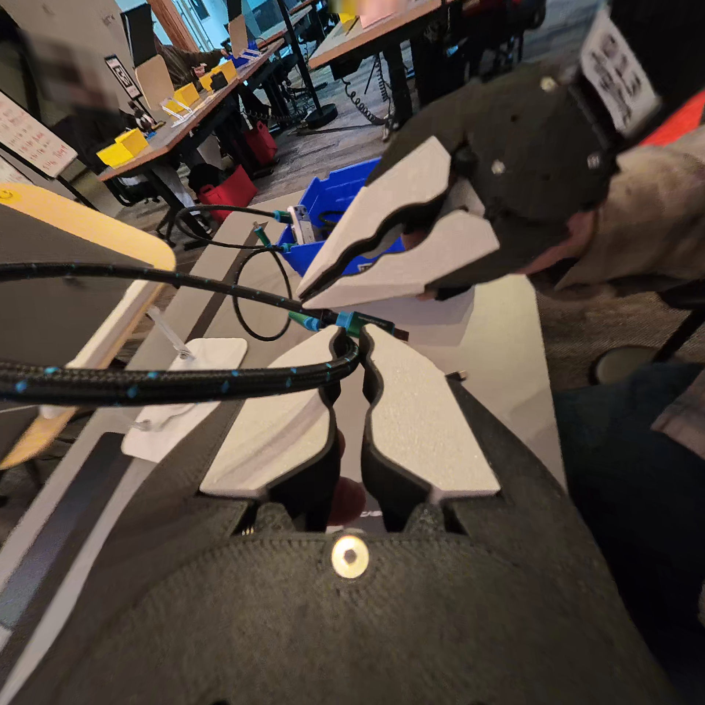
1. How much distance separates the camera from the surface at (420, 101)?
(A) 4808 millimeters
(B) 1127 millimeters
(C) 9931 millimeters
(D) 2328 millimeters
D
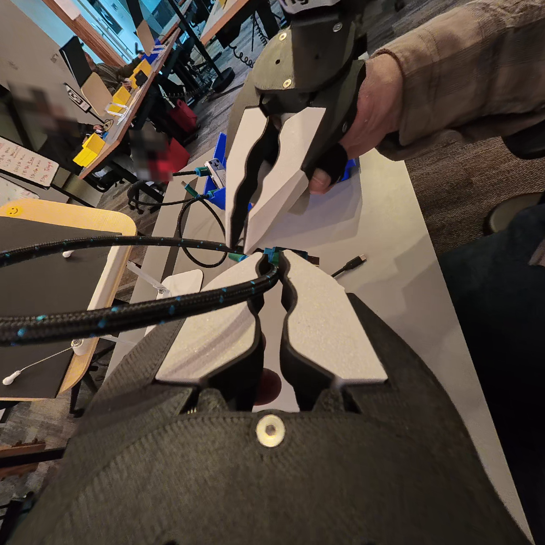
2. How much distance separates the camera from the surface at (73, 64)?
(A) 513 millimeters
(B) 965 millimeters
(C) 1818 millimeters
C
